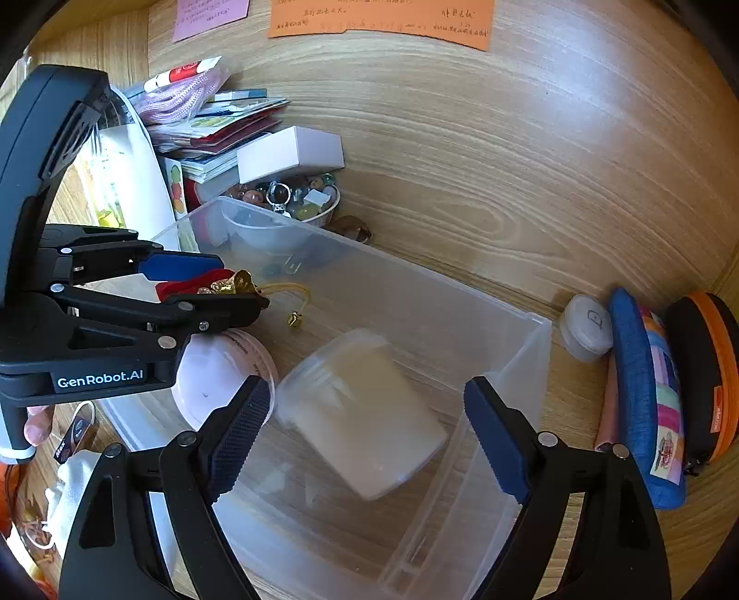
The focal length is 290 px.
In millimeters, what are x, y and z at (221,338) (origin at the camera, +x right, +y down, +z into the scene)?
(-71, 15, 128)

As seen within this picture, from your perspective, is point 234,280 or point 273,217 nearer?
point 234,280

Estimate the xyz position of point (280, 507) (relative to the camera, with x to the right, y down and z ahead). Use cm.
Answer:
(-4.7, 11.2, 12.7)

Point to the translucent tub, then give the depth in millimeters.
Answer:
[365,416], 107 millimeters

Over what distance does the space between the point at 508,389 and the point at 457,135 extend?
19.4cm

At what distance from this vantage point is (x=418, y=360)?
197 mm

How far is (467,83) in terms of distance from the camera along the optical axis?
0.160m

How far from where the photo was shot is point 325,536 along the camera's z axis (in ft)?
0.388

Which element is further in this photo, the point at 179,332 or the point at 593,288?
the point at 593,288

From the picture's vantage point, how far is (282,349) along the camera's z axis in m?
0.198

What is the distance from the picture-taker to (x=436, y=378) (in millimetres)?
191

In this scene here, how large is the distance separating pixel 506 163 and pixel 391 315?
0.158 m

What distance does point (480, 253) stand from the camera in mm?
257

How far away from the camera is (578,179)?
0.168 meters

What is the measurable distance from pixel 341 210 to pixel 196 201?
0.147 metres

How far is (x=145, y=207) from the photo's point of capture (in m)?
0.228

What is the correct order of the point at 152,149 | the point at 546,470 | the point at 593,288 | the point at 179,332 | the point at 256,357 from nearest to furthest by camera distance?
1. the point at 546,470
2. the point at 179,332
3. the point at 256,357
4. the point at 152,149
5. the point at 593,288

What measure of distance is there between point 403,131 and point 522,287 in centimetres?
18.7
